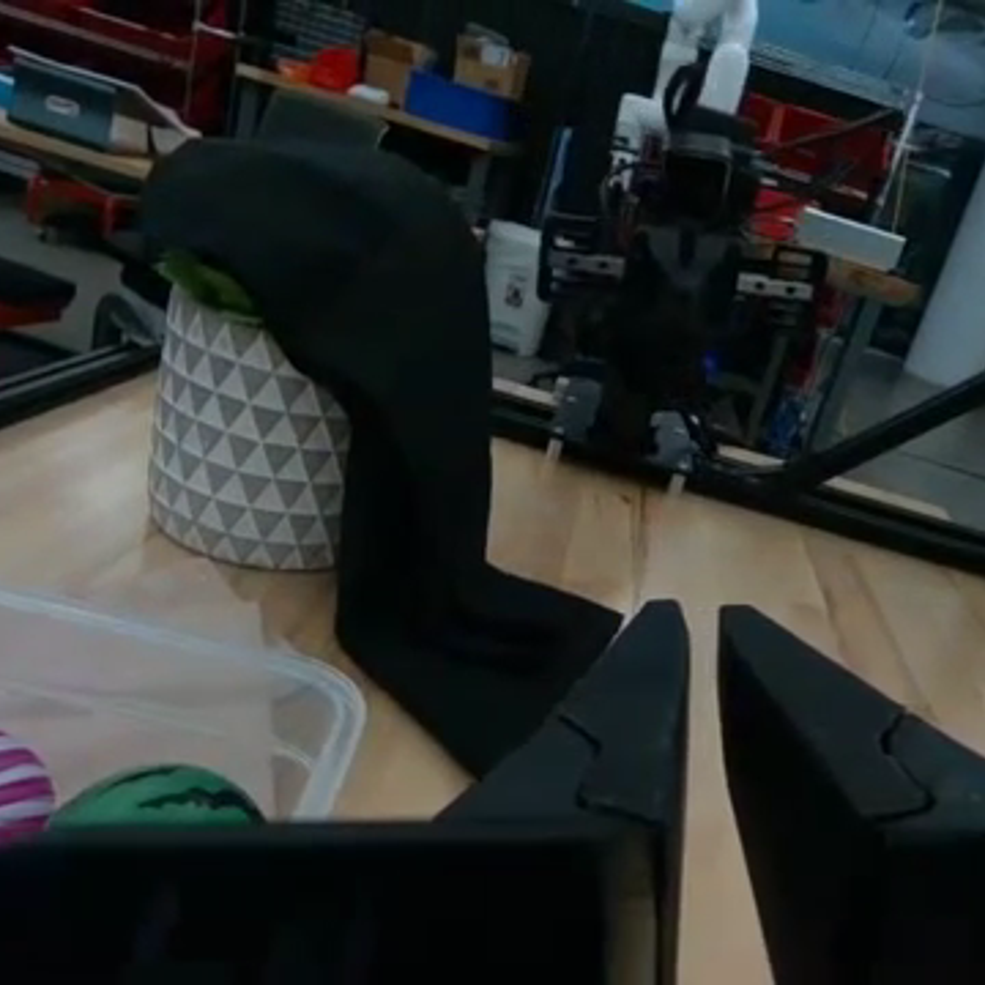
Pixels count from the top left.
- forward TCP travel left to the white patterned pot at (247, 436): 32.1 centimeters
- the white patterned pot left-right offset relative to the gripper: Left: 19.7 centimeters
